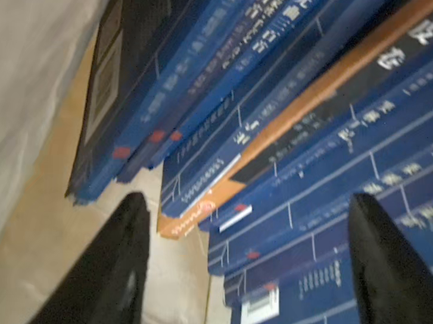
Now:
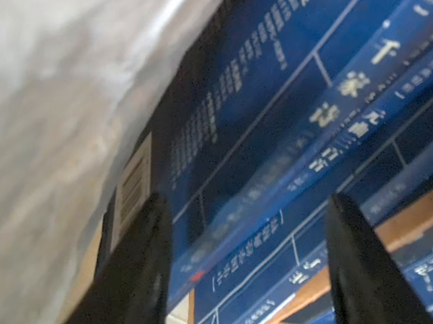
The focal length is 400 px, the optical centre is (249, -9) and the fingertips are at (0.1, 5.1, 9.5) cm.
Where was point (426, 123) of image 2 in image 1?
[340, 0]
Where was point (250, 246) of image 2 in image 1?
[208, 122]
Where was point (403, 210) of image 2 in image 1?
[323, 74]
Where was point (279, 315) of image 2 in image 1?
[228, 173]
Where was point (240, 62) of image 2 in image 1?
out of view
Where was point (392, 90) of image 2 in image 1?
out of view
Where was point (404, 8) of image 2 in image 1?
out of view
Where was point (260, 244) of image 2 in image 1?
[215, 120]
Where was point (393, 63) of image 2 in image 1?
out of view
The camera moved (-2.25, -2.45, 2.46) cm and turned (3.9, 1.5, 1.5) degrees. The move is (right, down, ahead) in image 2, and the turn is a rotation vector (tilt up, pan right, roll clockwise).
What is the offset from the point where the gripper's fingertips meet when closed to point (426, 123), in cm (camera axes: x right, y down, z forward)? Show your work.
Match in image 1: (340, 0)
Lens distortion: small
With the camera's turn undone = (340, 0) rotated by (-3.9, -1.5, -1.5) degrees = (330, 25)
Shift in y = 25 − 123 = -98 px
Pixels from centre = 25 − (-9) = 34 px
Depth = (focal length × move down − pixels from centre × move ahead) / shift = (400 × (-2.45) − 34 × 2.46) / (-98) = (-980 − 83.64) / (-98) = -1063.64 / (-98) = 10.9 cm
Right of the camera ≈ 4.8 cm
Down from the camera ≈ 3.3 cm
From the fingertips = (right, down, depth) − fingertips = (4.8, 3.3, 10.9) − (0.1, 5.1, 9.5) = (4.7, -1.8, 1.4) cm
Is that point where the fingertips would close? no
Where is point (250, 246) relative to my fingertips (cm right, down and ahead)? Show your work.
Match in image 1: (208, 122)
Lens distortion: small
With the camera's turn undone = (208, 122) rotated by (-3.9, -1.5, -1.5) degrees = (200, 155)
Shift in y = 155 − 246 = -91 px
Pixels from centre = 155 − (-9) = 164 px
Depth = (focal length × move down − pixels from centre × move ahead) / shift = (400 × (-2.45) − 164 × 2.46) / (-91) = (-980 − 403.44) / (-91) = -1383.44 / (-91) = 15.2 cm
Right of the camera ≈ 0.0 cm
Down from the camera ≈ 9.1 cm
From the fingertips = (right, down, depth) − fingertips = (0.0, 9.1, 15.2) − (0.1, 5.1, 9.5) = (-0.1, 4.0, 5.7) cm
Is that point where the fingertips would close? no
